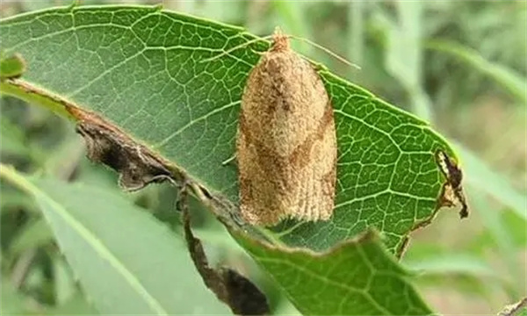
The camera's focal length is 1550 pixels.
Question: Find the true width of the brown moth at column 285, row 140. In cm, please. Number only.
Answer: 0.6

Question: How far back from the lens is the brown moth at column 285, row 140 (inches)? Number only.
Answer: 4.0

